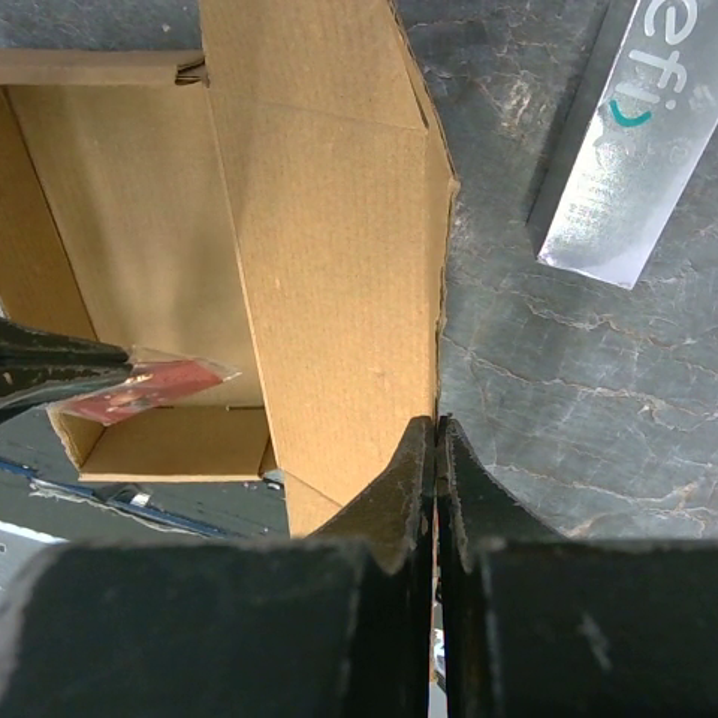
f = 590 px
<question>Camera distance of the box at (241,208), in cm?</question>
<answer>about 20.2 cm</answer>
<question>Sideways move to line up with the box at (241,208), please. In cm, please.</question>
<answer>6.7 cm left</answer>
